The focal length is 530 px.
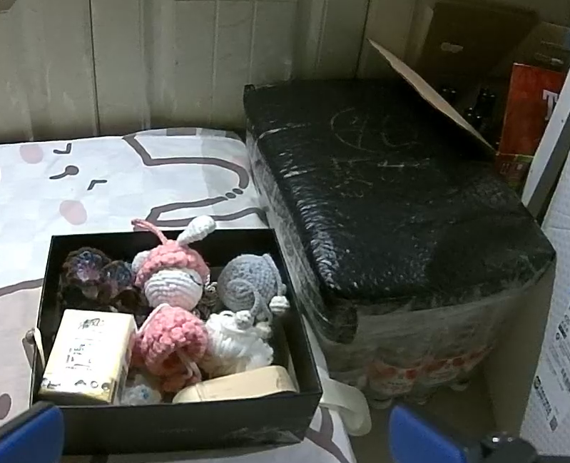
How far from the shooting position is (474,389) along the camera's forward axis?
1.959 feet

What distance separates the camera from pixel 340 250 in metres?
0.442

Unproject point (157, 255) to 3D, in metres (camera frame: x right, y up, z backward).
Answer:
(-0.097, -0.017, -0.394)

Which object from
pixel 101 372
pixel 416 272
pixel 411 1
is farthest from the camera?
pixel 411 1

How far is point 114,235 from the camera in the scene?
1.425ft

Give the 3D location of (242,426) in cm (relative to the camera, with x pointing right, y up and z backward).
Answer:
(-2.8, -13.5, -35.0)

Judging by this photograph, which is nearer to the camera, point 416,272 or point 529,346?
point 416,272

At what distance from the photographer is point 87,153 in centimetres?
62.4

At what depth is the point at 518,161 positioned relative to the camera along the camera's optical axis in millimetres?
574

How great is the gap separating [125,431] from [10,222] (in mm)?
309

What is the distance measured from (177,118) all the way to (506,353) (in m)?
0.501

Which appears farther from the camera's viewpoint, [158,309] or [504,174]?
[504,174]

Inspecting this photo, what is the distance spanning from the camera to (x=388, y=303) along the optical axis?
1.391 feet

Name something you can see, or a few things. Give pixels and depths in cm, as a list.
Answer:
- tissue pack [88,357]: 33.1 cm
- pink crochet doll [170,275]: 38.6 cm
- grey crochet ball [252,282]: 40.5 cm
- black box [177,428]: 33.5 cm

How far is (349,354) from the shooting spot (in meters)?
0.465

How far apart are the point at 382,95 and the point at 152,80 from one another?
289 millimetres

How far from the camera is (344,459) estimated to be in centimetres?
38.5

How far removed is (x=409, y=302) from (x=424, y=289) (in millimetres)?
17
